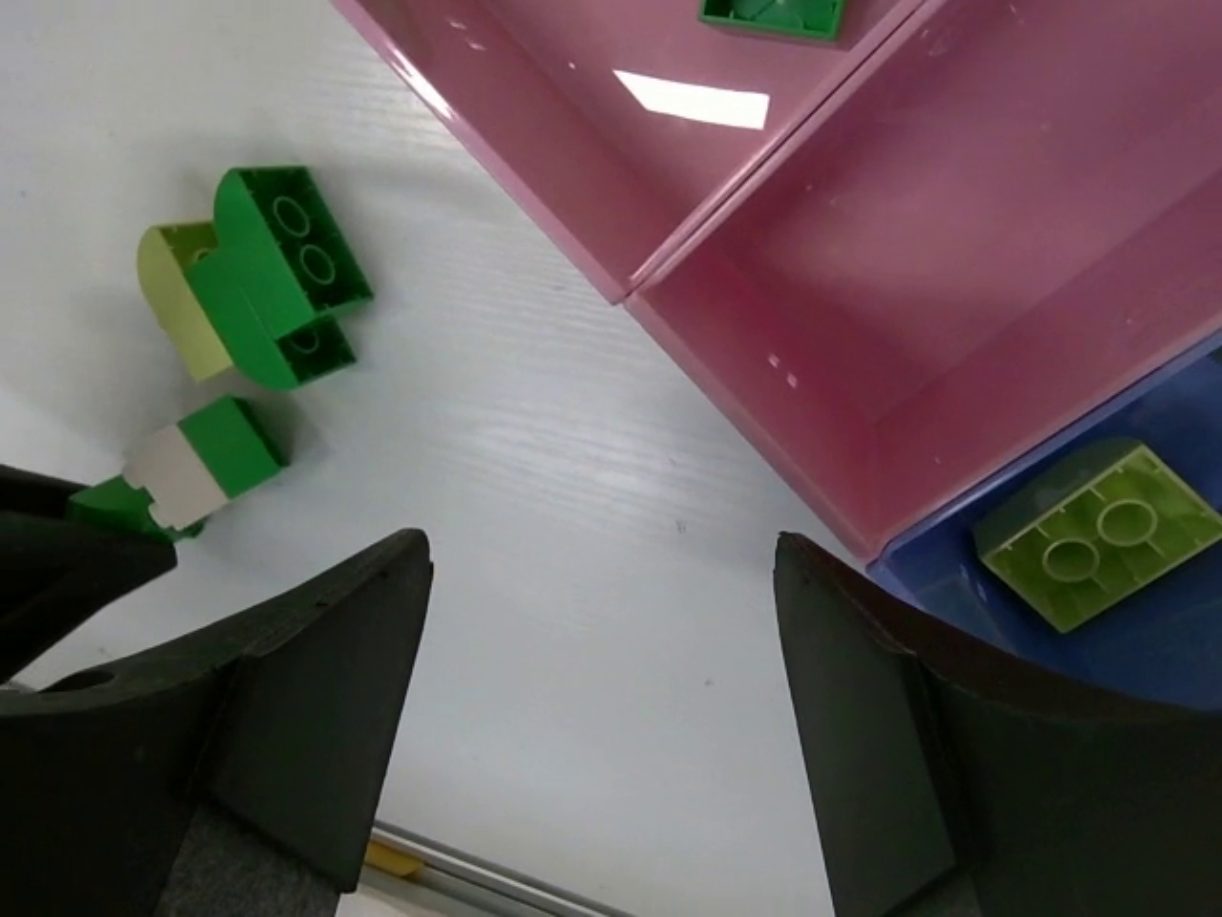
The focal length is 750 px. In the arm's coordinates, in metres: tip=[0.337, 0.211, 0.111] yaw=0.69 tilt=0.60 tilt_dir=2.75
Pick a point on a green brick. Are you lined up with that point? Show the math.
Green brick: at (1110, 520)
Going straight down, the gripper lands at: (703, 416)
Error right in the image ≈ 0.110 m
Error up in the image ≈ -0.011 m
Image right, in the arm's axes = (cos(yaw), sin(yaw)) = (cos(0.69), sin(0.69)) = (0.771, 0.637)
Image up, in the arm's axes = (-sin(yaw), cos(yaw)) = (-0.637, 0.771)
Move = error right × image right + error up × image up = 0.110 × (0.771, 0.637) + (-0.011) × (-0.637, 0.771) = (0.092, 0.062) m
Target = tip + move = (0.337, 0.211) + (0.092, 0.062) = (0.429, 0.273) m
Distance to move = √(0.092² + 0.062²) = 0.111 m
Lined up (within 0.02 m)? 0.111 ≥ 0.02, so no
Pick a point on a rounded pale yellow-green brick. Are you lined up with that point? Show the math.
Rounded pale yellow-green brick: at (167, 249)
Going straight down, the gripper lands at: (703, 416)
Error right in the image ≈ -0.163 m
Error up in the image ≈ 0.049 m
Image right, in the arm's axes = (cos(yaw), sin(yaw)) = (cos(0.69), sin(0.69)) = (0.771, 0.637)
Image up, in the arm's axes = (-sin(yaw), cos(yaw)) = (-0.637, 0.771)
Move = error right × image right + error up × image up = -0.163 × (0.771, 0.637) + 0.049 × (-0.637, 0.771) = (-0.157, -0.066) m
Target = tip + move = (0.337, 0.211) + (-0.157, -0.066) = (0.180, 0.145) m
Distance to move = √((-0.157)² + (-0.066)²) = 0.170 m
Lined up (within 0.02 m)? 0.170 ≥ 0.02, so no
